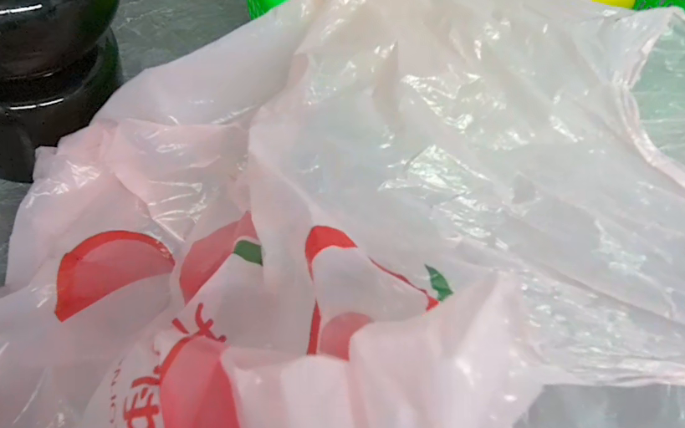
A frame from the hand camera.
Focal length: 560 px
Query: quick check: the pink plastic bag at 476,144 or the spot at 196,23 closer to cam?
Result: The pink plastic bag at 476,144.
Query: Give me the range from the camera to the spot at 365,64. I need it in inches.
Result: 6.7 in.
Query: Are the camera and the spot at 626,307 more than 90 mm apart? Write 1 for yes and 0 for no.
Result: 1
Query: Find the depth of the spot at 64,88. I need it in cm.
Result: 26.5 cm.
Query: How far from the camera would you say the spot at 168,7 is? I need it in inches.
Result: 15.5 in.
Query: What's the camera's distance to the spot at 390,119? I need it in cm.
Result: 16.0 cm.
